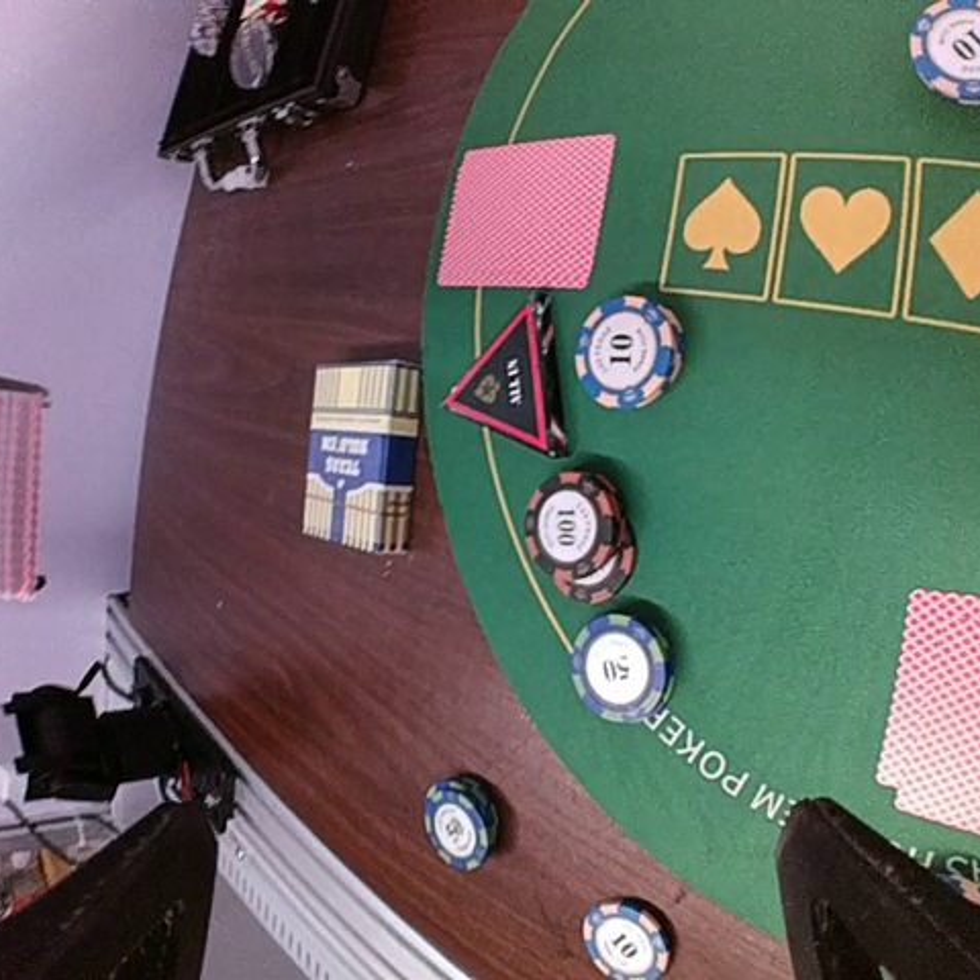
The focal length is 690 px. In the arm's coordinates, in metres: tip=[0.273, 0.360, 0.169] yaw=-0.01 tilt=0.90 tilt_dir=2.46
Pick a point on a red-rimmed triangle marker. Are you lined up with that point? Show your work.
Red-rimmed triangle marker: pixel (505, 393)
Going straight down, the gripper lands at: (824, 682)
Error right in the picture ≈ -0.120 m
Error up in the picture ≈ 0.109 m
Picture right, in the arm's axes = (cos(yaw), sin(yaw)) = (cos(-0.01), sin(-0.01)) = (1.000, -0.010)
Picture up, in the arm's axes = (-sin(yaw), cos(yaw)) = (0.010, 1.000)
Move = error right × picture right + error up × picture up = -0.120 × (1.000, -0.010) + 0.109 × (0.010, 1.000) = (-0.119, 0.110) m
New position = tip + move = (0.273, 0.360) + (-0.119, 0.110) = (0.154, 0.470) m
Distance to move = √((-0.119)² + 0.110²) = 0.162 m
Lined up (within 0.02 m)? 0.162 ≥ 0.02, so no
